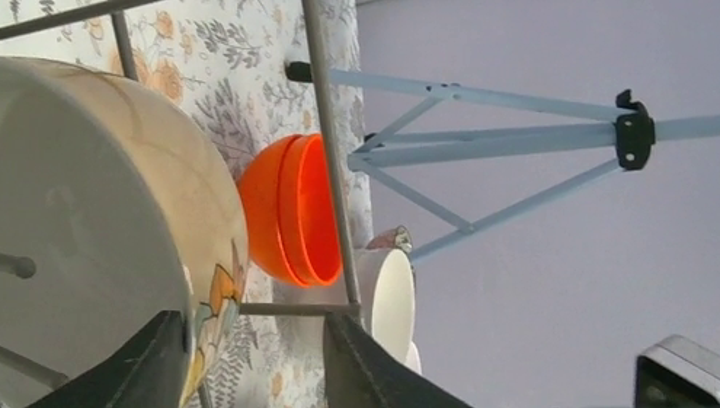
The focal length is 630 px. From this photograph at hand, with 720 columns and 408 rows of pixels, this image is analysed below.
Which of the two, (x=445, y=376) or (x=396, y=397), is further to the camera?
(x=445, y=376)

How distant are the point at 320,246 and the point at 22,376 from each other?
0.333 meters

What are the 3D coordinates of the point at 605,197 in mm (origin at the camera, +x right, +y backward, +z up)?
(289, -802, 6)

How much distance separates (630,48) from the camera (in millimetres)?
813

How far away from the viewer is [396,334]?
1.958 feet

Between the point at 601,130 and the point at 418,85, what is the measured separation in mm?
178

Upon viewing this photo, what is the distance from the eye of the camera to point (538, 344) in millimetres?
846

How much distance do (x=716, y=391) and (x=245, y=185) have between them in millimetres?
291

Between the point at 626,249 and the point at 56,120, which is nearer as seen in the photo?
the point at 56,120

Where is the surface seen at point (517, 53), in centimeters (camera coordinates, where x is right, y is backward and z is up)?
(19.5, -84.6, 19.1)

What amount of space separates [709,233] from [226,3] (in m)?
0.609

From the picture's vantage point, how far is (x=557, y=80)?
2.750ft

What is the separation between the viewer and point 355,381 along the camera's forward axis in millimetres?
98

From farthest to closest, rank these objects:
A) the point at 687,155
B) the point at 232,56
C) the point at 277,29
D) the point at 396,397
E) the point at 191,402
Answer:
the point at 687,155 > the point at 277,29 > the point at 232,56 > the point at 191,402 > the point at 396,397

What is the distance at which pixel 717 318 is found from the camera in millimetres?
787

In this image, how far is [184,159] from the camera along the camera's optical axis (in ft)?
0.516

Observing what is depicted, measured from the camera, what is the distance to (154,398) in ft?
0.320

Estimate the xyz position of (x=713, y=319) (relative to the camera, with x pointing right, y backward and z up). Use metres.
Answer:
(0.407, -0.788, -0.137)

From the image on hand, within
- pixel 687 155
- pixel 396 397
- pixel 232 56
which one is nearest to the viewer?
pixel 396 397

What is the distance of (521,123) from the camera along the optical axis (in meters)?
0.821

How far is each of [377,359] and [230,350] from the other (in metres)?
0.368

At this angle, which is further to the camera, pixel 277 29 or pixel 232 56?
pixel 277 29

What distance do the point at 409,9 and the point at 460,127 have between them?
0.178m
